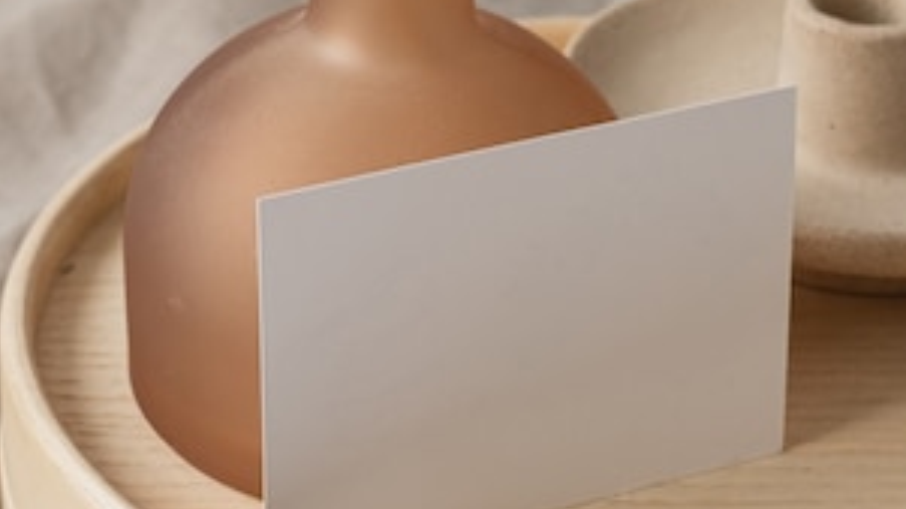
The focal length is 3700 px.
approx. length of the paper card seen at (525, 326):
8 cm
